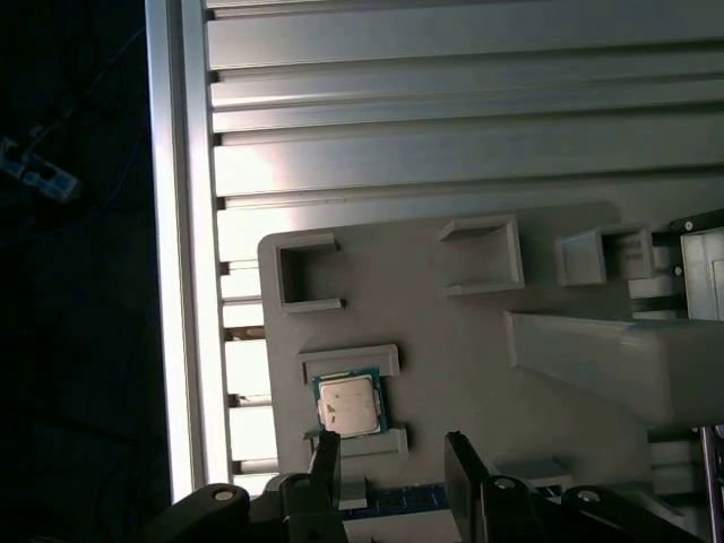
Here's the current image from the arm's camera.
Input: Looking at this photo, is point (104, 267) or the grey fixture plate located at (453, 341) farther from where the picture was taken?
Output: point (104, 267)
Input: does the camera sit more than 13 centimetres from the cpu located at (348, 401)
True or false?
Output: true
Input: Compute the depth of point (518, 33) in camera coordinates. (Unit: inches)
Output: roughly 11.0 inches
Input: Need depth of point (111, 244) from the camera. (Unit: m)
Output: roughly 1.080 metres
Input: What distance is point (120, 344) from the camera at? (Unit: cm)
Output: roughly 107.1 centimetres
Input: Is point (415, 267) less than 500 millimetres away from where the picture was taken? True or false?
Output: true
